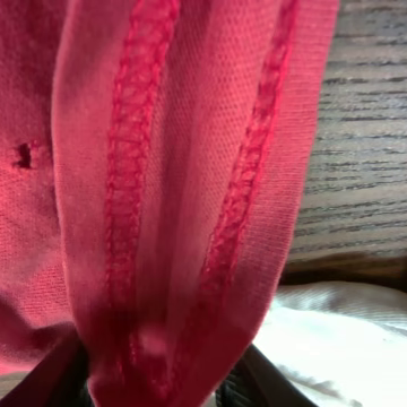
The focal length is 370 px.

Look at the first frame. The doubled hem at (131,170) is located 5.0cm from the end effector's fingertips.
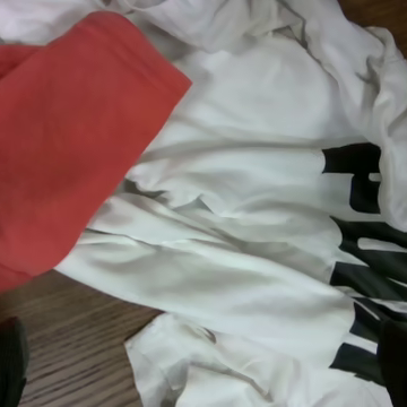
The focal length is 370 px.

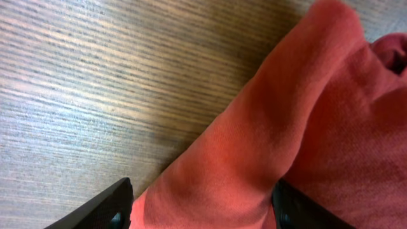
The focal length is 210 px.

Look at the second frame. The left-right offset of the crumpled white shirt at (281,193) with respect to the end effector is 4.3cm to the right.
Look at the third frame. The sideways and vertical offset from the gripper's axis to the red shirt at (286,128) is 3.3cm to the right and 3.2cm up.
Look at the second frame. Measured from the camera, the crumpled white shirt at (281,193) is 22.2cm away.
